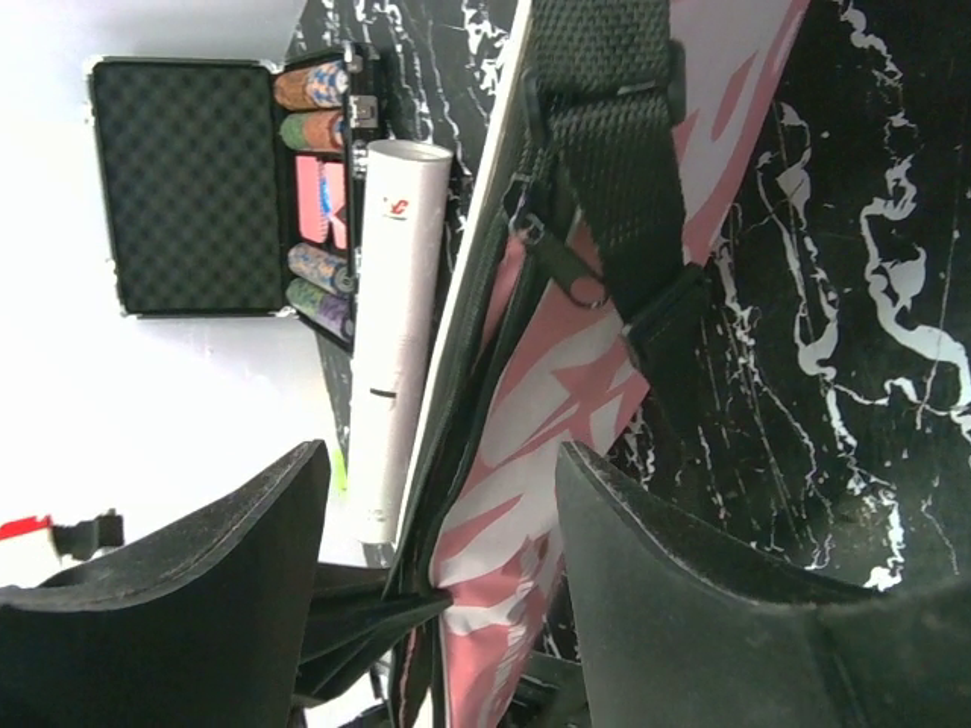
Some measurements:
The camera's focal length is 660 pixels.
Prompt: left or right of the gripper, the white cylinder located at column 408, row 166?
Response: left

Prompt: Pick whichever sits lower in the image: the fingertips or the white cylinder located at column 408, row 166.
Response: The fingertips are lower in the image.

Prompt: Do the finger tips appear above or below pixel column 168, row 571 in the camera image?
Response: The finger tips appear above pixel column 168, row 571 in the camera image.

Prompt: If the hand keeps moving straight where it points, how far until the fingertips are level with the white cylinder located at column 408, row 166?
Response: I'd say 14in.

